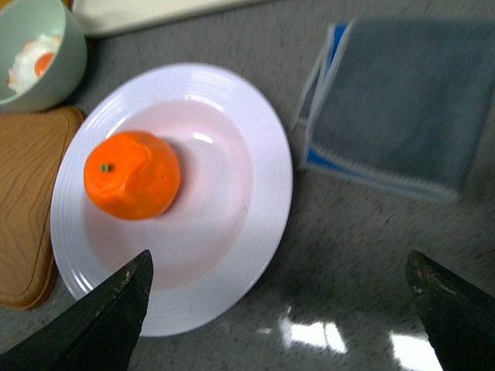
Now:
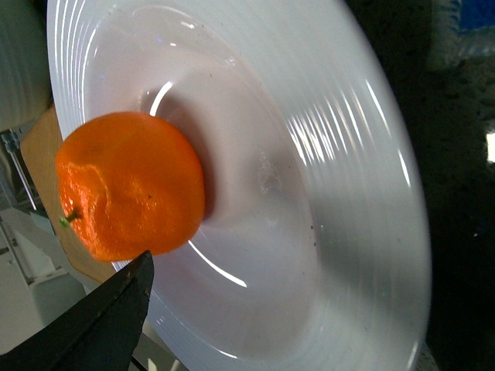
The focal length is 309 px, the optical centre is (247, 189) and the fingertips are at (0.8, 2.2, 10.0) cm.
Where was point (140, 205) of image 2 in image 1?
[155, 178]
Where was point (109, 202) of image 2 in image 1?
[144, 168]
